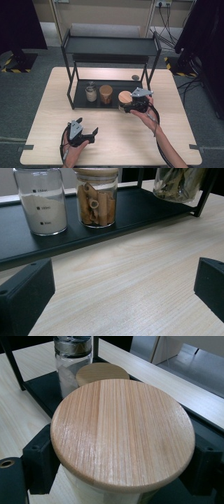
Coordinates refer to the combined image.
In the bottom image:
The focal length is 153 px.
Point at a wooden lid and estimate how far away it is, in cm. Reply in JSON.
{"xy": [122, 432], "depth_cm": 7.2}
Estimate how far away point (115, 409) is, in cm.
8.3
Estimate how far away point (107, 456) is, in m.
0.064
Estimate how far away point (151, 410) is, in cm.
8.2
